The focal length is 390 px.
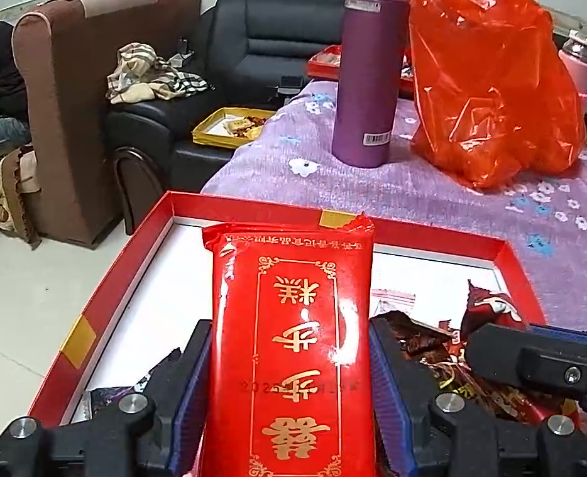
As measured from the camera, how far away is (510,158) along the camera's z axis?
0.36 meters

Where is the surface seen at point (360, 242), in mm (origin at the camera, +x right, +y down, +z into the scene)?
(22, 1, 128)

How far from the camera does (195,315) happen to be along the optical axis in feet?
0.72

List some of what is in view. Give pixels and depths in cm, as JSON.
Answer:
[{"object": "purple flask", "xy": [369, 62], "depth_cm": 33.3}, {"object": "red box", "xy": [510, 259], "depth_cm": 25.5}, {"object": "long red packet", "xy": [291, 370], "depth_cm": 10.2}, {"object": "orange plastic bag", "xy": [491, 74], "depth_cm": 35.0}]

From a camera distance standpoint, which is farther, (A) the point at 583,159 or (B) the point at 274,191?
(A) the point at 583,159

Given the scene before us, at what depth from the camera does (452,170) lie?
15.47 inches

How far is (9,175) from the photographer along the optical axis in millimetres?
1180

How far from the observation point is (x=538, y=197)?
0.37 metres

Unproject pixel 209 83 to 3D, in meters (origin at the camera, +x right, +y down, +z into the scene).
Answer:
(-0.334, -0.616, 1.434)

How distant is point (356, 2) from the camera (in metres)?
0.30

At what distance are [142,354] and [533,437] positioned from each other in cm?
18.7

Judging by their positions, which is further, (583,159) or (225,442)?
(583,159)

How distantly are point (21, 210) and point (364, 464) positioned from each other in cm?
161.2

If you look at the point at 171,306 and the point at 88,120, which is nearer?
the point at 171,306

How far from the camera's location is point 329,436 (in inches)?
3.64

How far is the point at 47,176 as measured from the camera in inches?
46.51

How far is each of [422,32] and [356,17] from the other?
0.505 ft

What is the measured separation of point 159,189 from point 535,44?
3.905 ft
